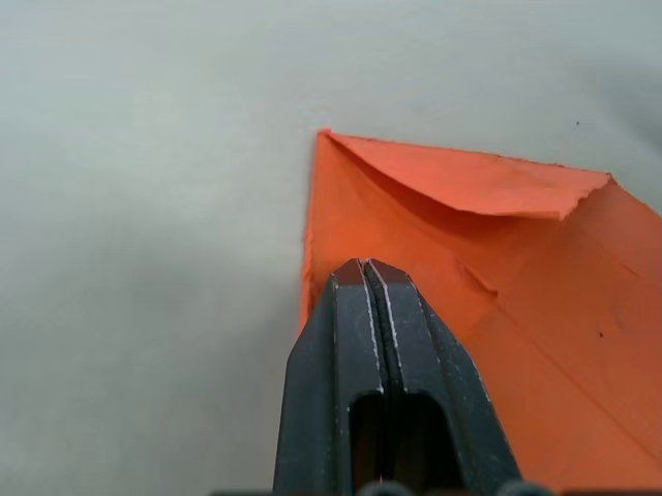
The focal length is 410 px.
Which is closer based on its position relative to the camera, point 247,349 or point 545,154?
point 247,349

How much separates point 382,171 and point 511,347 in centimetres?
5.8

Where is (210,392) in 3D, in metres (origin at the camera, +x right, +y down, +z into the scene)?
(-0.026, 0.031, 0.086)

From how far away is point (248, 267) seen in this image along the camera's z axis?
0.105 meters

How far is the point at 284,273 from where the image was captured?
0.106 meters

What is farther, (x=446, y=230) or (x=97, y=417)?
(x=446, y=230)

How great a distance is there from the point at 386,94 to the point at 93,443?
5.23 inches

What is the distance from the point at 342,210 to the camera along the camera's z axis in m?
0.111

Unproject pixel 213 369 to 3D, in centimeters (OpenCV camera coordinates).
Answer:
(-2.6, 2.7, 8.9)

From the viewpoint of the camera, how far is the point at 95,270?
0.098 m

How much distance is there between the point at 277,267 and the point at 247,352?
0.079 ft

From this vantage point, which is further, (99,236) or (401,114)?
(401,114)

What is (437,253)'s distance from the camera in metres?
0.111

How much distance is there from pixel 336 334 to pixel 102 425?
5.5 cm

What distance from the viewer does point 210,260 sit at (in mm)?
103

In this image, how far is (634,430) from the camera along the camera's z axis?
0.097 metres

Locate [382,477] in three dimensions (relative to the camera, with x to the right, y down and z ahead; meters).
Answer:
(0.008, 0.035, 0.062)

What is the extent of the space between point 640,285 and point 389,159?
83mm

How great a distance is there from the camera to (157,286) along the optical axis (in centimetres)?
9.7

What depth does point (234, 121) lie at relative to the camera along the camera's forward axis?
5.05 inches
